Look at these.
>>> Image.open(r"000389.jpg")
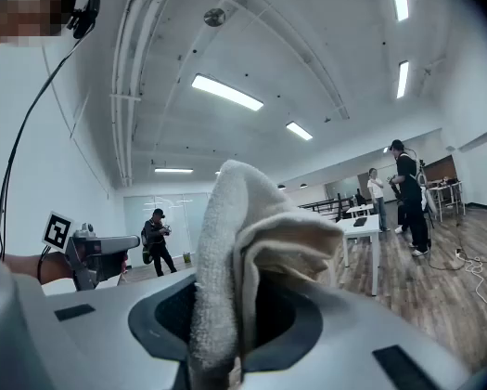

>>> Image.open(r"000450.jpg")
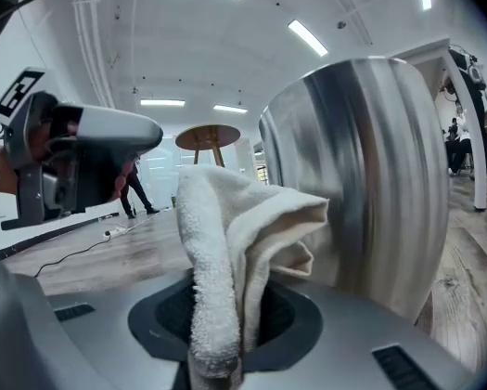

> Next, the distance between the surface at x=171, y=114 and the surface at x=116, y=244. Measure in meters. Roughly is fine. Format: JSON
{"estimate_m": 5.0}
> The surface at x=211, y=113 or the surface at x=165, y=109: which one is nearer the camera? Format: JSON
{"estimate": "surface at x=165, y=109"}
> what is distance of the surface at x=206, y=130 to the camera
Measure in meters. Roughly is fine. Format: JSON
{"estimate_m": 1.0}
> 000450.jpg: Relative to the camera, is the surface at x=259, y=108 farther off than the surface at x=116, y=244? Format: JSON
{"estimate": true}
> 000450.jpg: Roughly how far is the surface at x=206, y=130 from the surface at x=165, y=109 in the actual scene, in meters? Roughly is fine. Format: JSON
{"estimate_m": 4.4}
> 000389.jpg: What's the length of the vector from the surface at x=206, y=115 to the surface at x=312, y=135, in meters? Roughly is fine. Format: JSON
{"estimate_m": 3.7}
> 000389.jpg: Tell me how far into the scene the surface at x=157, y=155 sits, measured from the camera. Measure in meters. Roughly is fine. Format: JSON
{"estimate_m": 4.1}
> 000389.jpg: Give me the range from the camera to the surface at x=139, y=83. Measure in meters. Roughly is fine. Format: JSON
{"estimate_m": 1.7}
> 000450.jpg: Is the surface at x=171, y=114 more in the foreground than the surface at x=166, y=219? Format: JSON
{"estimate": false}
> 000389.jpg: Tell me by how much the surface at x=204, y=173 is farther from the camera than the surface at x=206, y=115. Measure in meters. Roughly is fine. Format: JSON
{"estimate_m": 2.7}
